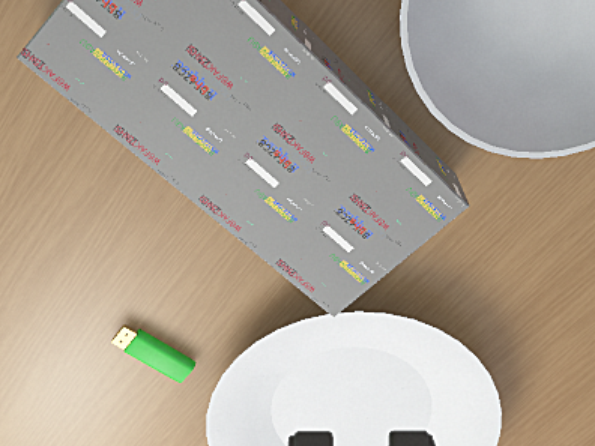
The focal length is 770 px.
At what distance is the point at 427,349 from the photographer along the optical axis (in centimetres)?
44.1

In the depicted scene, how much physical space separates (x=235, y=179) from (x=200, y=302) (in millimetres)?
108

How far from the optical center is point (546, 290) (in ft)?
1.44

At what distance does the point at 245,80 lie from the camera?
33.8 cm

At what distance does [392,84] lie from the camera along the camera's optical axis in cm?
38.0

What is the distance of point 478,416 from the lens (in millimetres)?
461

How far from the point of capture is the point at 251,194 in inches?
14.36

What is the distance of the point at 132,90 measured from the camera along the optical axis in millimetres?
341

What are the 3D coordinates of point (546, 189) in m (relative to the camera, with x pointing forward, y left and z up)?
(0.408, -0.132, 0.018)

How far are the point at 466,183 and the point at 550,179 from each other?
0.04 metres

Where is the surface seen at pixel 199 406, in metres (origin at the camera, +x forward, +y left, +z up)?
(0.479, 0.062, -0.115)

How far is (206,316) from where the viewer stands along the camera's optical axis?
446 millimetres
